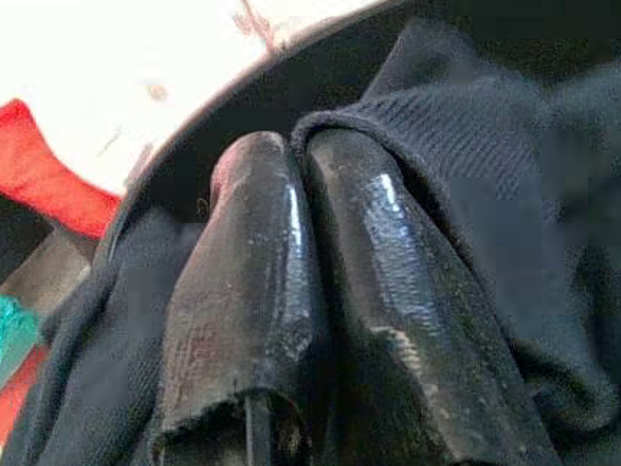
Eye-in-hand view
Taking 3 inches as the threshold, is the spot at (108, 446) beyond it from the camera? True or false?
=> true
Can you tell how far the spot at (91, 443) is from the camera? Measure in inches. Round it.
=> 5 inches
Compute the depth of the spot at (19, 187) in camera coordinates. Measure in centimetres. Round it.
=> 71 centimetres
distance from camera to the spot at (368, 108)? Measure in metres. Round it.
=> 0.09 metres
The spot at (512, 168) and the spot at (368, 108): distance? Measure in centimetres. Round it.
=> 3 centimetres
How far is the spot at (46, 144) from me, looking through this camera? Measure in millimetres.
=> 693 millimetres
